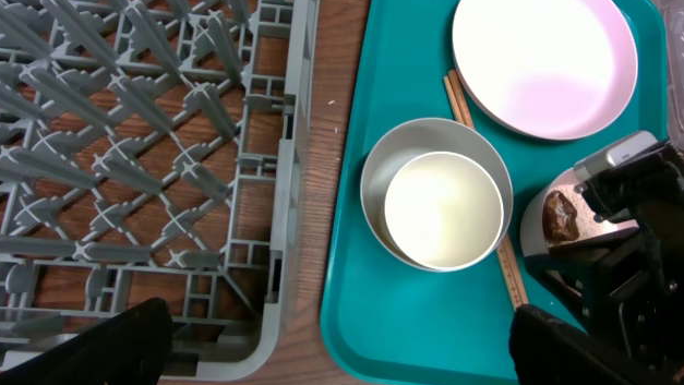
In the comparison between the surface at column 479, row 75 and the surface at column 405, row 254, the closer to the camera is the surface at column 405, row 254.
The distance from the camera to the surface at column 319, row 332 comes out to 289 millimeters.
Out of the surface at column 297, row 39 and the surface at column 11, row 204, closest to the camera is the surface at column 297, row 39.
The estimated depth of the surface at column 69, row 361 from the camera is 62 millimeters.
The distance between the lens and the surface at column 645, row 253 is 192 millimeters.
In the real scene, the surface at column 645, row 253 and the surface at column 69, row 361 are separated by 252 millimeters, point to point.
